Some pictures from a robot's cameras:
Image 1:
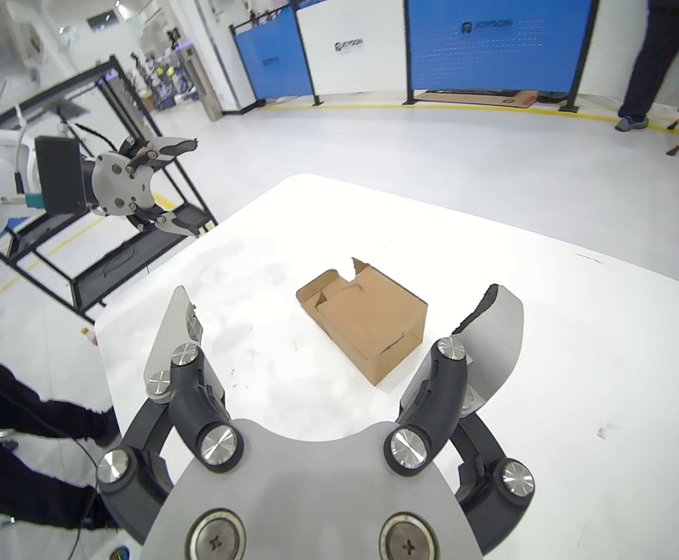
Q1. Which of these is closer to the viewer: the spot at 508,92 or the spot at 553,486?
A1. spot at 553,486

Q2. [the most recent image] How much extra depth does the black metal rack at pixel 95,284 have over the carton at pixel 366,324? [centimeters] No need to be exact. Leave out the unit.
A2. 82

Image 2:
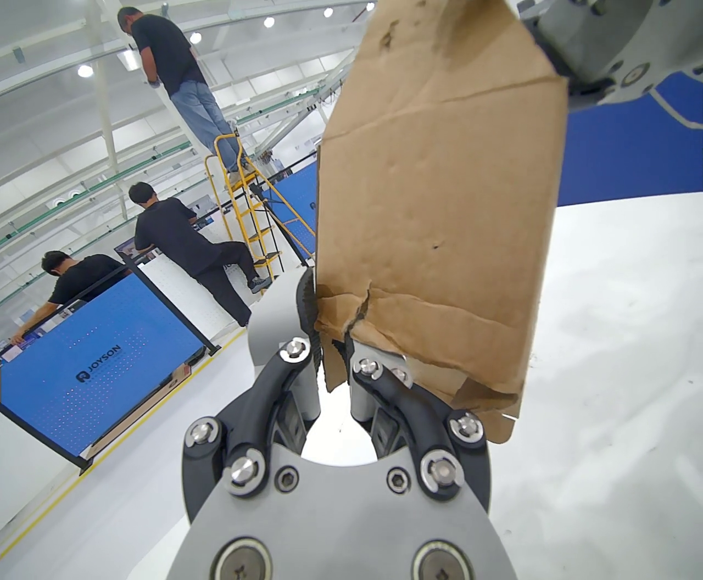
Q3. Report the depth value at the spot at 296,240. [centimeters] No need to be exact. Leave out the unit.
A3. 306

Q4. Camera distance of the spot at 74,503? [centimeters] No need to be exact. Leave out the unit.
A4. 168

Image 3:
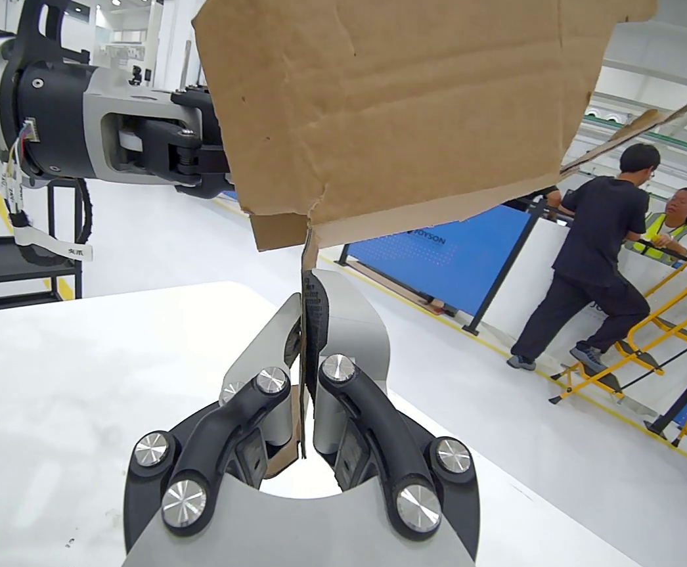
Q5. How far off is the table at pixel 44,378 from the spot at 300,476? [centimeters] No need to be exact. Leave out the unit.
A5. 31

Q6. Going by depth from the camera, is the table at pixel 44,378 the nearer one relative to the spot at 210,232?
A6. yes

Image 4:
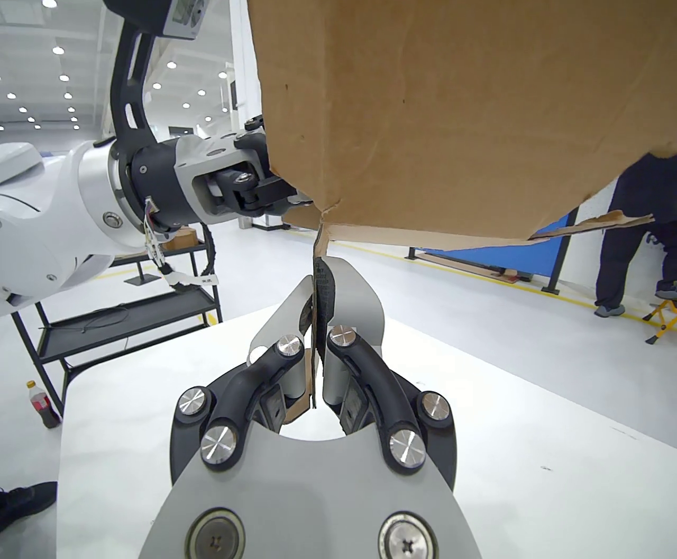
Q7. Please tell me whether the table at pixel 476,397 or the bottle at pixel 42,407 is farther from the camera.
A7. bottle

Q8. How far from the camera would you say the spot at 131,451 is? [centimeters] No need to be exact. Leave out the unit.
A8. 31

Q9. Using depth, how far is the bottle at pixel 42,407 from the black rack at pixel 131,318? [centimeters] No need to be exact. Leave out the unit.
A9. 46

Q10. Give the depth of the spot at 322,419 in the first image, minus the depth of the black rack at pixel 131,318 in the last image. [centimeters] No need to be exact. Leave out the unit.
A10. -82

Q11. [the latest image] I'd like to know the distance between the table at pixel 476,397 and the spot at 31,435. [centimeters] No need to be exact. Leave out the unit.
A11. 157

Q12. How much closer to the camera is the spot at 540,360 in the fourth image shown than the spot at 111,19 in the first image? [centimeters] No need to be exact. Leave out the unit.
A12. 217

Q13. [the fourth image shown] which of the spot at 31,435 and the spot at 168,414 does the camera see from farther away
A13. spot at 31,435

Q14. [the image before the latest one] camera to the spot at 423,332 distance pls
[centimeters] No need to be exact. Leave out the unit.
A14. 238

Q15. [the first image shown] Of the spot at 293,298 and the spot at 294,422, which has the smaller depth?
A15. spot at 294,422

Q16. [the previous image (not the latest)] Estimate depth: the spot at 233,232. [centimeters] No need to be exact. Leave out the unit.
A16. 300

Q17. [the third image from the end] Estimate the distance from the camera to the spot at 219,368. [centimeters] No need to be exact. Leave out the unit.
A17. 230

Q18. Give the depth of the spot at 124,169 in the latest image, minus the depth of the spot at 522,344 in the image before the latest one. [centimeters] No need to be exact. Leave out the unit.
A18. -232

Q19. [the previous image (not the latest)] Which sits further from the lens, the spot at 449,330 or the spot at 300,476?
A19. spot at 449,330

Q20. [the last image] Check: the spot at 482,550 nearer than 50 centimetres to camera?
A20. yes

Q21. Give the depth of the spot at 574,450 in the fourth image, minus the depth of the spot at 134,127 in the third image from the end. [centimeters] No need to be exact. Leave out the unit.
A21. -450

